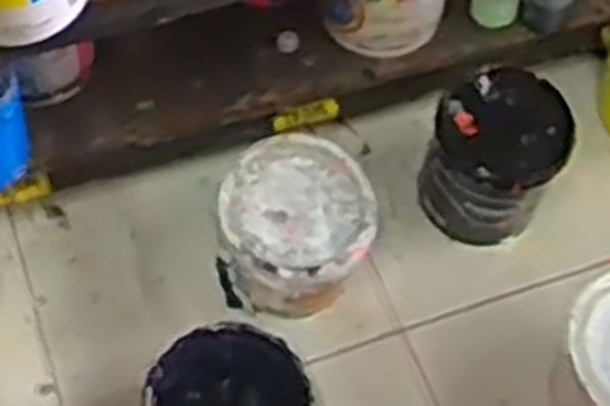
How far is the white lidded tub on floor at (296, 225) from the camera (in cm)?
98.4
